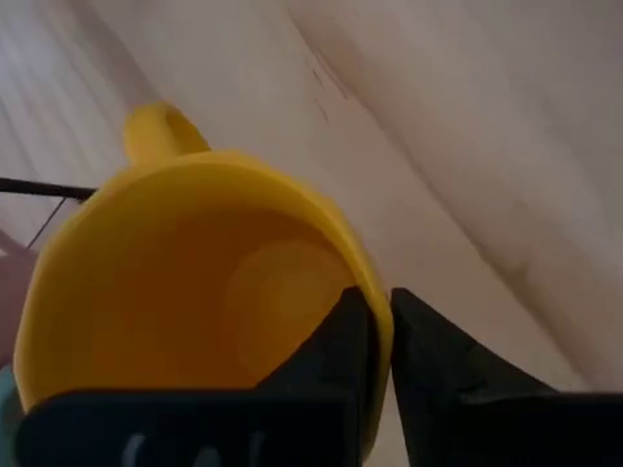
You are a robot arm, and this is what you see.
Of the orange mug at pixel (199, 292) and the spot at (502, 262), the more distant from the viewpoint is the spot at (502, 262).
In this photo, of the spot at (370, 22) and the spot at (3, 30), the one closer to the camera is the spot at (370, 22).
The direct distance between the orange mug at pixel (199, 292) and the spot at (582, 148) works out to seven inches.
